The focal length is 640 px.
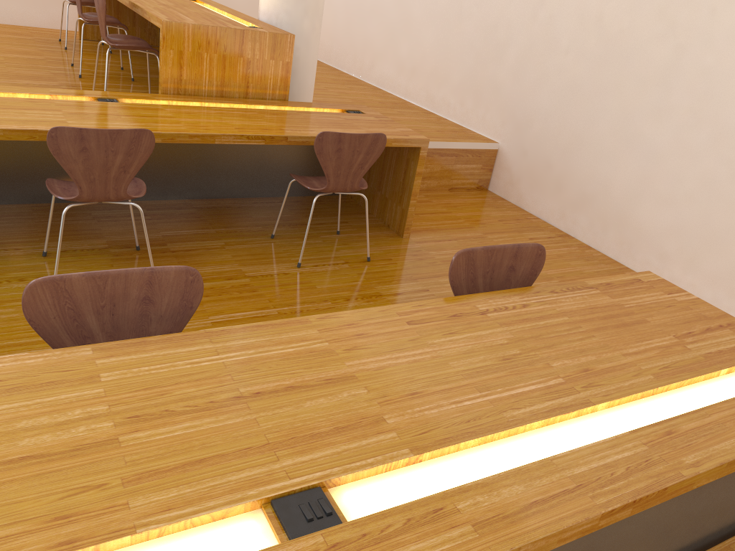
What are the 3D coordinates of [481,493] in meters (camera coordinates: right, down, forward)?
(0.20, 0.38, 1.12)

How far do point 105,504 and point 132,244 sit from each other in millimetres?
2352

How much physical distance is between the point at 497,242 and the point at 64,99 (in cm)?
254

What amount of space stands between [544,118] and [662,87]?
36.0 inches

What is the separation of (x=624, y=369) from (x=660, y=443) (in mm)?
282

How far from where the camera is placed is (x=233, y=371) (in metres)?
1.33

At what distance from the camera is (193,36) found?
344cm

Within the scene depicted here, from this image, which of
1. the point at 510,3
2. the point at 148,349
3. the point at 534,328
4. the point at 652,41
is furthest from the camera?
the point at 510,3

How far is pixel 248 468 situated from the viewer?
3.56 feet

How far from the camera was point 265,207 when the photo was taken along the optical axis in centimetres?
388

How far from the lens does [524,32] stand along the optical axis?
14.9 ft

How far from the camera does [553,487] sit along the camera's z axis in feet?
3.82

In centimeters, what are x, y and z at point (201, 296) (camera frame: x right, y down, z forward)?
(-41, 5, 155)

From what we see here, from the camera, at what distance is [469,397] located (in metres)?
1.38

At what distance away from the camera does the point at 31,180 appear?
3323 millimetres

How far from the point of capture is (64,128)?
2.35m

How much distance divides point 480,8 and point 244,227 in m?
2.74

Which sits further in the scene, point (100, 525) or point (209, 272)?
point (209, 272)

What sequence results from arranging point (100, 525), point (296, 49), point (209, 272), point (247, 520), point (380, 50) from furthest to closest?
point (380, 50)
point (296, 49)
point (209, 272)
point (247, 520)
point (100, 525)

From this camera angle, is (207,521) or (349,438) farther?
(349,438)

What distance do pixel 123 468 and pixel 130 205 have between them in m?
2.12

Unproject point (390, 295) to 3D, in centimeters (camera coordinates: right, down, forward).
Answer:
(11, 10, 309)

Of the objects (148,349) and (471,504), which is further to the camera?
(148,349)
